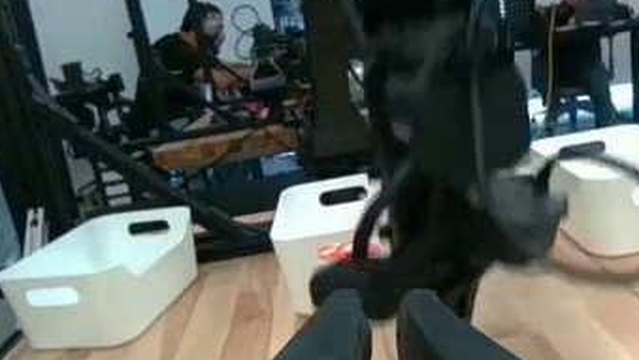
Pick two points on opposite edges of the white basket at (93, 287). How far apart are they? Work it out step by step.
Physical span ≈ 19.7 cm
Edge pixels: (21, 325), (193, 239)
Apparent span = √((193 − 21)² + (325 − 239)²) = 192 px
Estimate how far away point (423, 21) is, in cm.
34.0
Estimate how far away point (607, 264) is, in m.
0.570
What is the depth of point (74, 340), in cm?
59.3
